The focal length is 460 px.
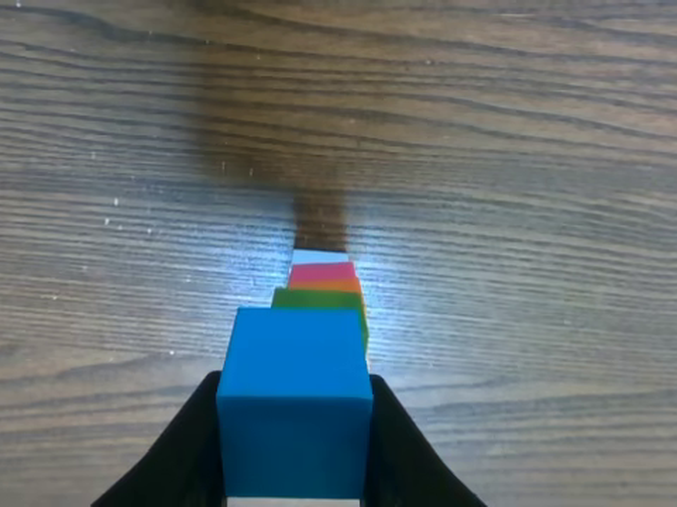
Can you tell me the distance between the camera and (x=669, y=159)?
0.212 m

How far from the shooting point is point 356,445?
8.0 cm

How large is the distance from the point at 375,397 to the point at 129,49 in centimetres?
18.2

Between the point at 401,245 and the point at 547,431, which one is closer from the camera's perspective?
the point at 401,245

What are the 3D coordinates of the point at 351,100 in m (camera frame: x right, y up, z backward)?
(0.005, 0.065, -0.198)

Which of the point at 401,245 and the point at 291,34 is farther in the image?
the point at 401,245

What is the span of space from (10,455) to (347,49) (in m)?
0.284

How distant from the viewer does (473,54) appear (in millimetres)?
195

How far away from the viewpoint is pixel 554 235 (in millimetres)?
219

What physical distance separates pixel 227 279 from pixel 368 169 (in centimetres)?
8.4

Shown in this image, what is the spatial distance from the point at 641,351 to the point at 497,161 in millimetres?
122

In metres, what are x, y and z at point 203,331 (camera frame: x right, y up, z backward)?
(-0.068, -0.040, -0.226)

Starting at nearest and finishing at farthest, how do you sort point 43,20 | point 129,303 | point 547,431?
point 43,20 < point 129,303 < point 547,431

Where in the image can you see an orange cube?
[330,283]

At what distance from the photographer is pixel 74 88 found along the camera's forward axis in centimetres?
19.1

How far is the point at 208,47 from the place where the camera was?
19.0 cm

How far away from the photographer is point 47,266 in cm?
21.3

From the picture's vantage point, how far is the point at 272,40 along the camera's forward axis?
0.191 metres
